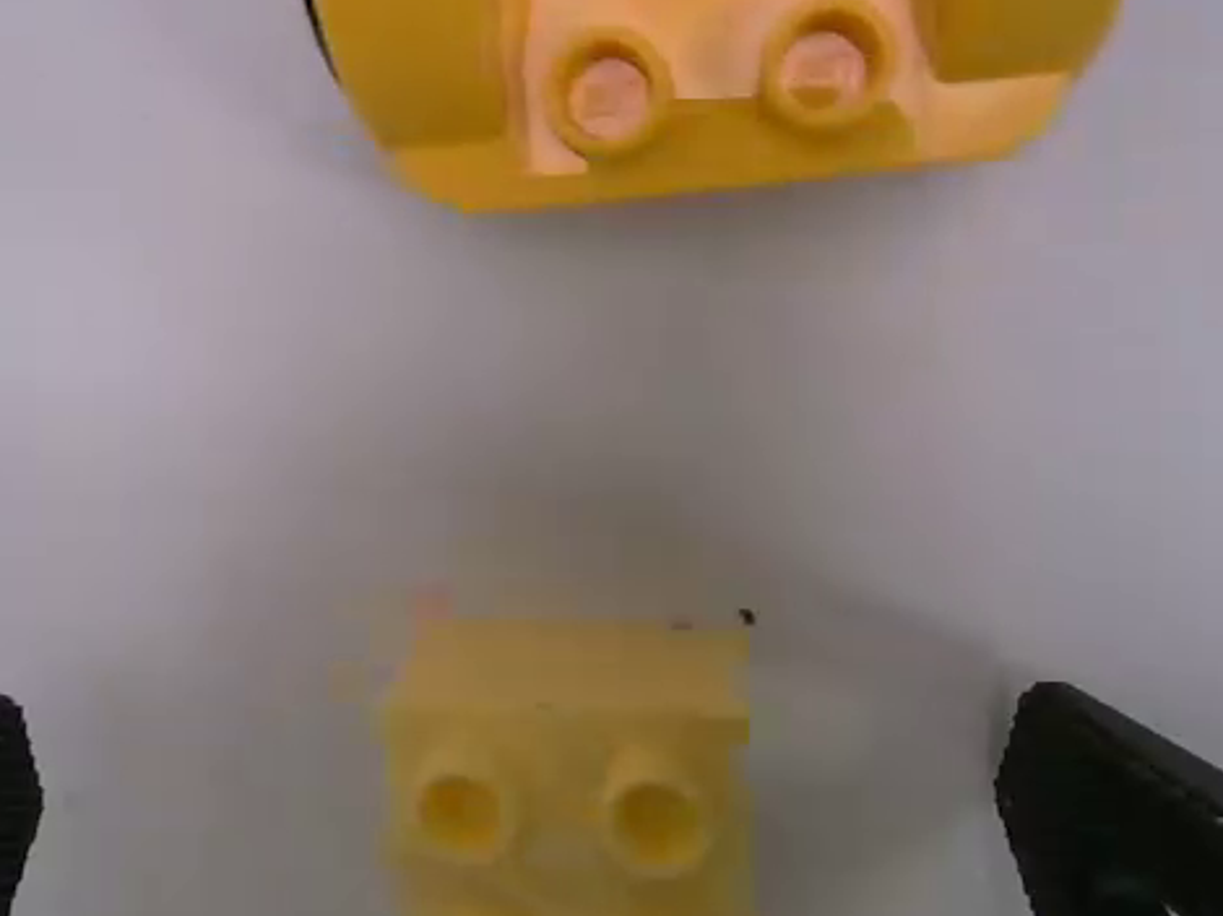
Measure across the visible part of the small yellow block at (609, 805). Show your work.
Real span ≈ 3.1 cm
Endpoints: (391, 805), (750, 805)
Apparent span = 750 - 391 = 359 px
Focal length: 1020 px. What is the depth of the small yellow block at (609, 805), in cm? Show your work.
Distance = focal length · real span / apparent span = 1020 · 3.1 / 359 = 8.8 cm
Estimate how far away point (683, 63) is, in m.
0.075
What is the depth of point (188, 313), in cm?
10.8
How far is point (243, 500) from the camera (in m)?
0.110
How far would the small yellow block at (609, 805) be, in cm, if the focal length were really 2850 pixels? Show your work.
Distance = focal length · real span / apparent span = 2850 · 3.1 / 359 = 24.6 cm
